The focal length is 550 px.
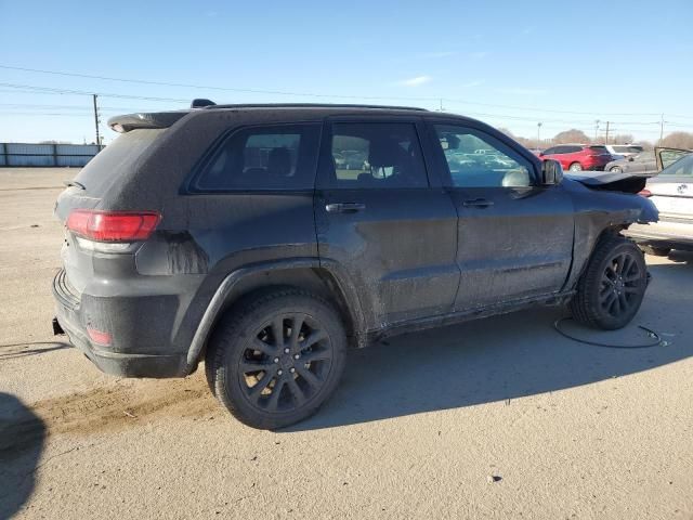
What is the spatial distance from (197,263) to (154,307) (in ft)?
1.01

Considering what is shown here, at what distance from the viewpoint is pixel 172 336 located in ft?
9.50

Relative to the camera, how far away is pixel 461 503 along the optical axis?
2590 millimetres

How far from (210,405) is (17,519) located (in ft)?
4.05

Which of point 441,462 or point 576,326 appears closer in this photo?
point 441,462

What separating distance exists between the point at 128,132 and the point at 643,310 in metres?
4.97

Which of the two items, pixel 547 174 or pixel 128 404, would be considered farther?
pixel 547 174

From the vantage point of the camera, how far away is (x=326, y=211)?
3.26 m

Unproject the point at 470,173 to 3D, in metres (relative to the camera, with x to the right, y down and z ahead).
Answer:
(0.90, -0.63, 4.02)

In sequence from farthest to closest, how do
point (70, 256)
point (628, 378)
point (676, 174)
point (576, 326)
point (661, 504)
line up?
point (676, 174), point (576, 326), point (628, 378), point (70, 256), point (661, 504)

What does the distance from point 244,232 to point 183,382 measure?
1.44 metres

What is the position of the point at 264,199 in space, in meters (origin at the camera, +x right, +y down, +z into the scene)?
(-0.46, -0.34, 3.10)

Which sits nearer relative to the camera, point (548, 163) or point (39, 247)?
point (548, 163)

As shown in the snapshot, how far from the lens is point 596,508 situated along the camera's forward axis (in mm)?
2543

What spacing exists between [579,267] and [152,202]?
3459 mm

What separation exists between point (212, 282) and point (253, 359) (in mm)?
627

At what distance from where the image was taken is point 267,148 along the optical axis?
3.23 metres

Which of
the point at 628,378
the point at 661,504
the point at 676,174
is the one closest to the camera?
the point at 661,504

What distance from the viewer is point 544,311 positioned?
550 centimetres

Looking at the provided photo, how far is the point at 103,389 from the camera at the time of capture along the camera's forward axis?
12.1 feet

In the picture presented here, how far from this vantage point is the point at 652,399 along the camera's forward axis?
362cm

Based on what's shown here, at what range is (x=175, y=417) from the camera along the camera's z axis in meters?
3.36

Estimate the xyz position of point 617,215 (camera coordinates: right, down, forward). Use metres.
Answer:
(2.33, -0.39, 4.73)
